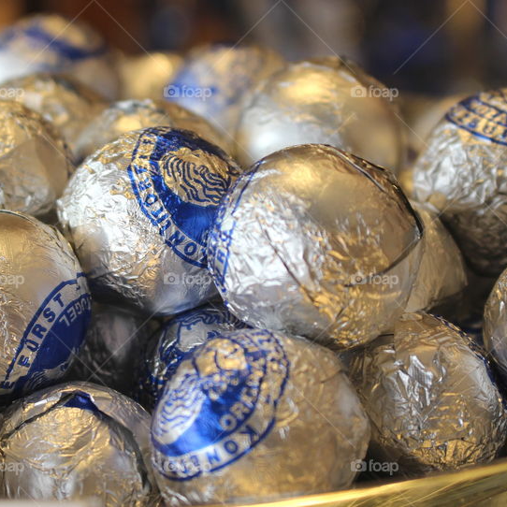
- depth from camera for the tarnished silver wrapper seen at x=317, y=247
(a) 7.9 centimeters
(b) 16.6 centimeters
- b
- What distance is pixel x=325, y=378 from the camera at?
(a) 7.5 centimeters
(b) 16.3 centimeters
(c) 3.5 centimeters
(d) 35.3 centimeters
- b
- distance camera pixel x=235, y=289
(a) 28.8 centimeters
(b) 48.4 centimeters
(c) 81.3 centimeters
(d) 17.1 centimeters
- d
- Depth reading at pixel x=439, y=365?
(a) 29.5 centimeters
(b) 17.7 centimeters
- b
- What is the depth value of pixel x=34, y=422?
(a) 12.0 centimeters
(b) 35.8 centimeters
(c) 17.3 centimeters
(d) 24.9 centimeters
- c
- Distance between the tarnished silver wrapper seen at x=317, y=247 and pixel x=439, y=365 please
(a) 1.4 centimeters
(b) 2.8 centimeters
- b
